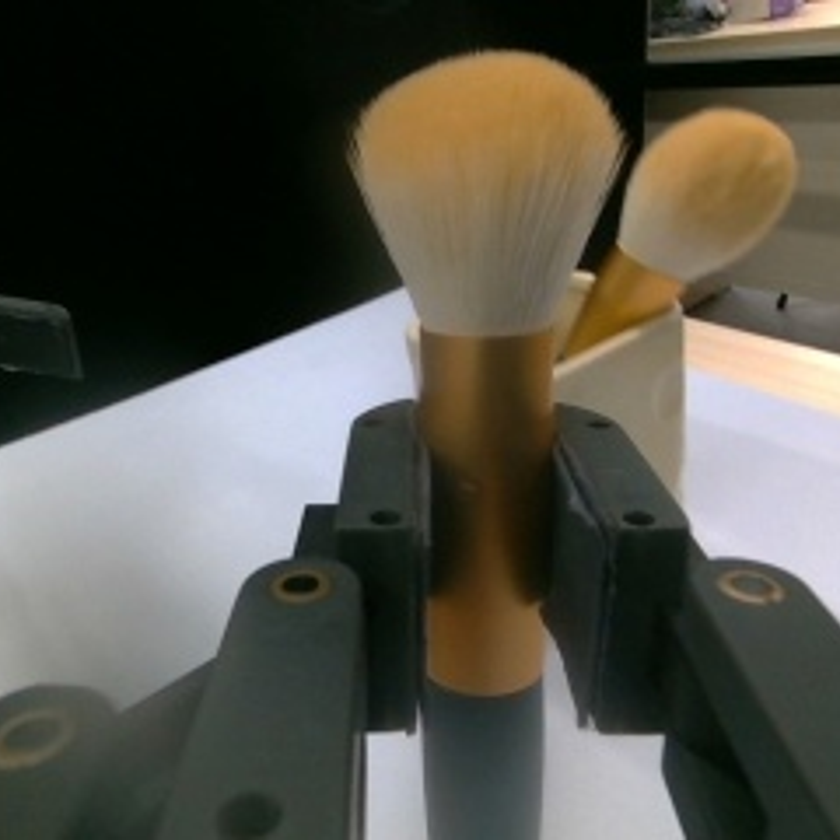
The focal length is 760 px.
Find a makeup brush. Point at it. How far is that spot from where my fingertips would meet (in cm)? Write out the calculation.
Where the fingertips would meet: at (472, 463), depth: about 11.2 cm
Makeup brush: at (708, 187), depth: about 22.2 cm
Forward = object depth - fingertip depth = 22.2 - 11.2 = 11.0 cm
Right of the fingertips: about 7.8 cm
Down from the fingertips: about -7.4 cm
Straight-line distance = sqrt(forward^2 + right^2 + down^2) = sqrt(11.0^2 + 7.8^2 + (-7.4)^2) = 15.4 cm
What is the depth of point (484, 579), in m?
0.083
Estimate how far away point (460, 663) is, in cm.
8.6
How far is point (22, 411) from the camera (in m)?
0.813
